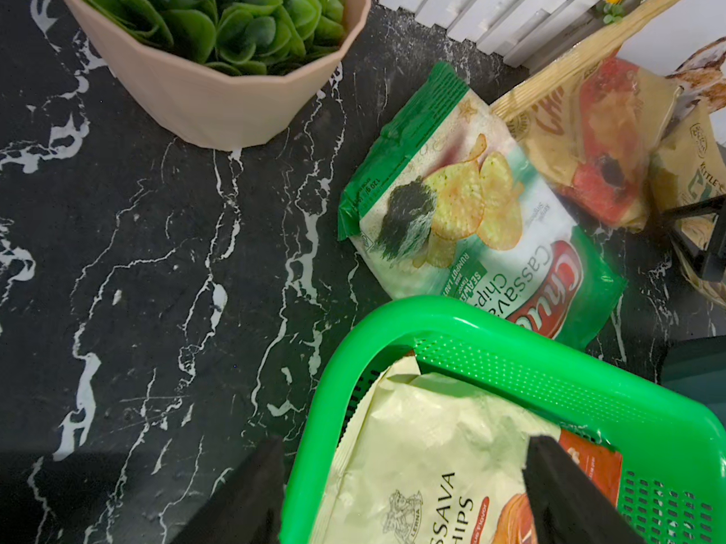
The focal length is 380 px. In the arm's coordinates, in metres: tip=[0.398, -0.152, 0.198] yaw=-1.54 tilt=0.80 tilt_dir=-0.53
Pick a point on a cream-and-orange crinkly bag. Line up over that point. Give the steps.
Cream-and-orange crinkly bag: pixel (426, 474)
Spot straight below the gripper: (315, 393)
Offset right in the image: about 0.091 m
Offset up in the image: about -0.065 m
Image right, in the arm's axes = (cos(yaw), sin(yaw)) = (cos(-1.54), sin(-1.54)) = (0.031, -1.000)
Image up, in the arm's axes = (-sin(yaw), cos(yaw)) = (1.000, 0.031)
Move = offset right * image right + offset up * image up = 0.091 * (0.031, -1.000) + (-0.065) * (1.000, 0.031) = (-0.062, -0.093) m
Target = tip + move = (0.398, -0.152) + (-0.062, -0.093) = (0.336, -0.245) m
Distance to move = sqrt((-0.062)^2 + (-0.093)^2) = 0.112 m
Lined up before moving (within 0.02 m)? 0.112 >= 0.02, so no
